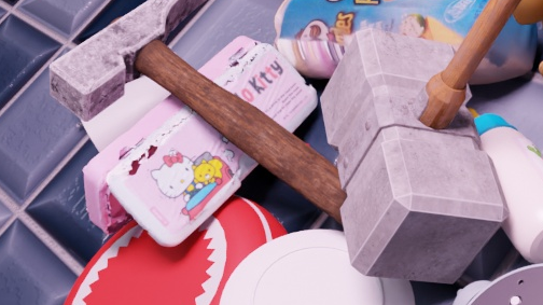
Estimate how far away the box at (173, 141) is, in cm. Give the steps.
Opposite edges: (102, 230), (288, 61)
Actual size ≈ 20.2 cm
Apparent size = √((288 − 102)² + (230 − 61)²) = 251 px
Focal length ≈ 990 px
Depth = focal length × actual size ÷ apparent size = 990 × 20.2 ÷ 251 = 79.7 cm
